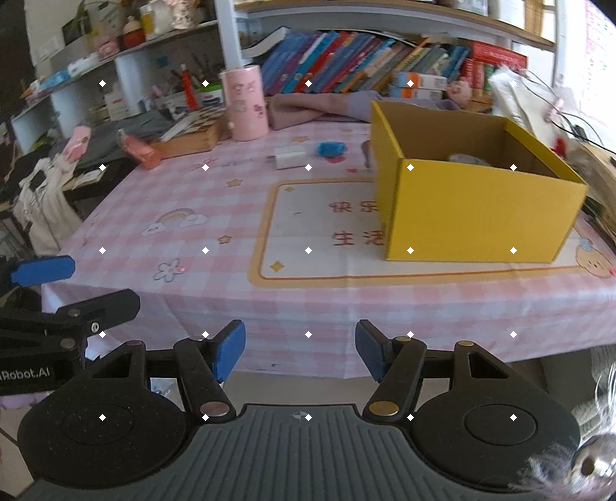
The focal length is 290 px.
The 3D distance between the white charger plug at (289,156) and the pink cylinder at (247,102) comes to 0.193 m.
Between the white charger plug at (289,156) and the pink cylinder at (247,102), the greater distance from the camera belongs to the pink cylinder.
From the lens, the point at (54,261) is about 0.161 m away.
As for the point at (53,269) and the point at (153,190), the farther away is the point at (153,190).
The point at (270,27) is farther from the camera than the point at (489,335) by 0.439 m.
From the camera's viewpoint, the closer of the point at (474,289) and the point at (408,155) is the point at (474,289).
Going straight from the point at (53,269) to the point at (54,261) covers 0.006 m.
